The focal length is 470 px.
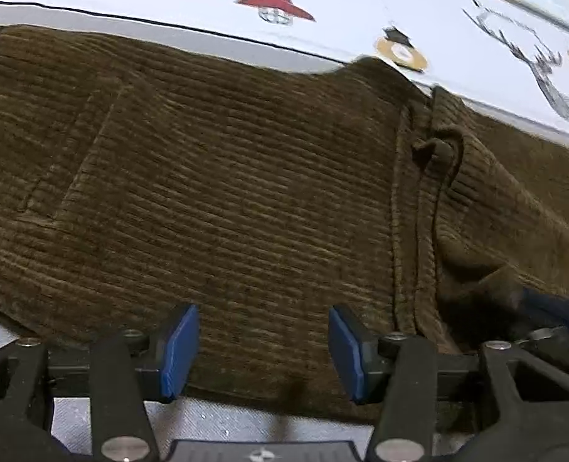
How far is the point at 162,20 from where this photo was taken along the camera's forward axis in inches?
14.25

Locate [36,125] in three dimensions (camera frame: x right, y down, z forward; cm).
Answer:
(-13.6, -5.7, 22.6)

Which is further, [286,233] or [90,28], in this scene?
[90,28]

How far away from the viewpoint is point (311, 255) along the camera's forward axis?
0.269 m

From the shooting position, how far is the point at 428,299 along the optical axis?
273 millimetres

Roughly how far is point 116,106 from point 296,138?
118 mm

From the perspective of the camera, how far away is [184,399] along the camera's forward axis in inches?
8.21

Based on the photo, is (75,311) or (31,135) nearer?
(75,311)

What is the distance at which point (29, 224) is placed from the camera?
208 mm

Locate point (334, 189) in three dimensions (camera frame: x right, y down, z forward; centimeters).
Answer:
(3.2, -2.7, 30.0)

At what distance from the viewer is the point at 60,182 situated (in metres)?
0.224

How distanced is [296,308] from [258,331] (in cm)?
2.7

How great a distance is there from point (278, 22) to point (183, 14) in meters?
0.090

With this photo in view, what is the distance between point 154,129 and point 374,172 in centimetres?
15.0

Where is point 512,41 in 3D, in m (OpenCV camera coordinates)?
(0.319, -0.258, 0.553)

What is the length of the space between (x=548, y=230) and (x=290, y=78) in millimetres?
225

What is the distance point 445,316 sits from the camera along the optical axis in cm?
26.8

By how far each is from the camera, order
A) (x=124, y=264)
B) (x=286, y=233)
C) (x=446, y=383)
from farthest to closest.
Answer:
(x=286, y=233) → (x=124, y=264) → (x=446, y=383)

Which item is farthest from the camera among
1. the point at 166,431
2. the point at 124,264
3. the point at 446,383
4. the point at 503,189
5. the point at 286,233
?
the point at 503,189

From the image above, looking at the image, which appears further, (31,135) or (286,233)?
(286,233)

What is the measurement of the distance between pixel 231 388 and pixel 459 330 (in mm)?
140

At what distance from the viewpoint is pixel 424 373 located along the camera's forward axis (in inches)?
3.46

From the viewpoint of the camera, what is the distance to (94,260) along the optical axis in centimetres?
21.5
